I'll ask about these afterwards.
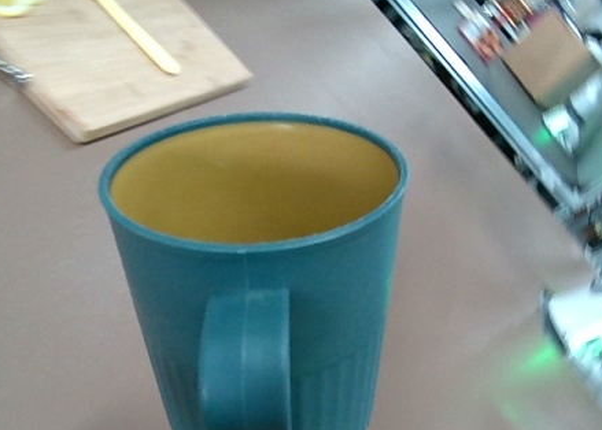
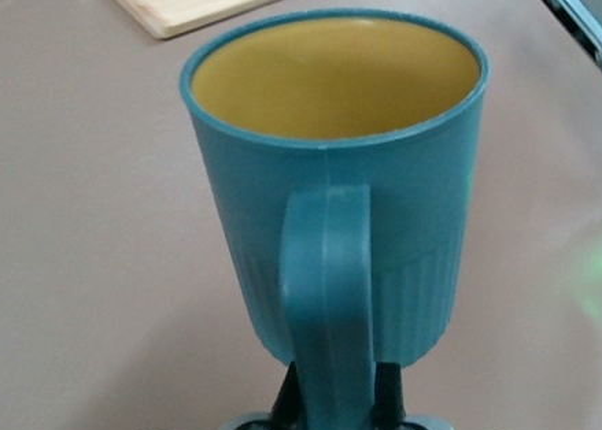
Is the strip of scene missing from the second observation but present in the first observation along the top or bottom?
top
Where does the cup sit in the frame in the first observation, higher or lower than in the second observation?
lower
